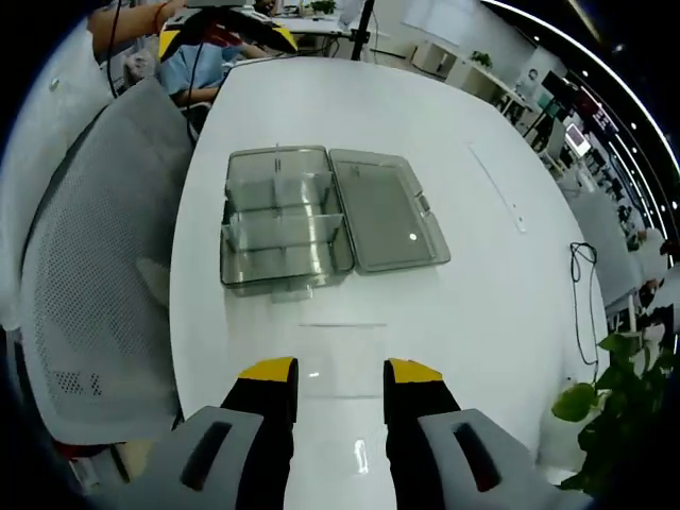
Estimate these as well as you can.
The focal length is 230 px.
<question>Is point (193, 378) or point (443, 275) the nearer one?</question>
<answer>I'd say point (193, 378).</answer>
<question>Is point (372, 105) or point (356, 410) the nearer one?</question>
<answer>I'd say point (356, 410).</answer>
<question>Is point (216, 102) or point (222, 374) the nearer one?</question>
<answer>I'd say point (222, 374).</answer>
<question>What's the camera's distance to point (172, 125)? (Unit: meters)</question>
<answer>About 0.230 m.</answer>
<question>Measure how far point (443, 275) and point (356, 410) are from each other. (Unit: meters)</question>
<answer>My estimate is 0.186 m.</answer>
